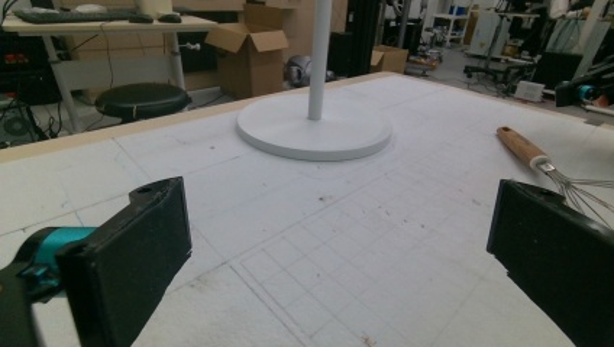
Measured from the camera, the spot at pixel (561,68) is 272 centimeters away.
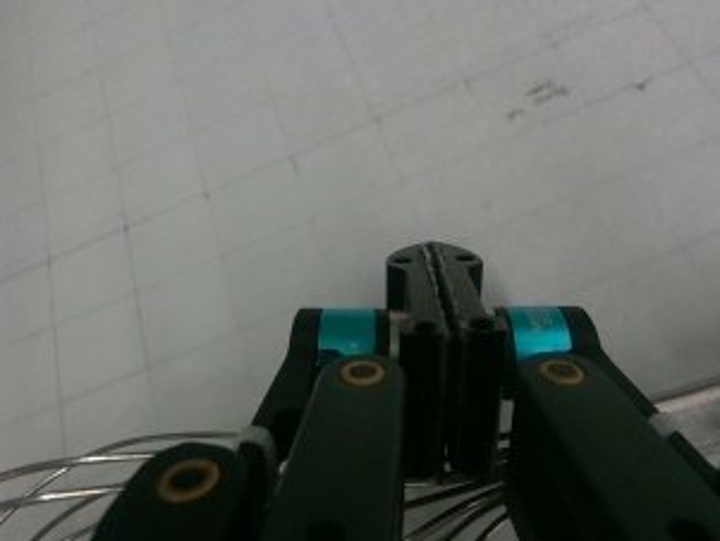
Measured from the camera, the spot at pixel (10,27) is 18 centimeters away.
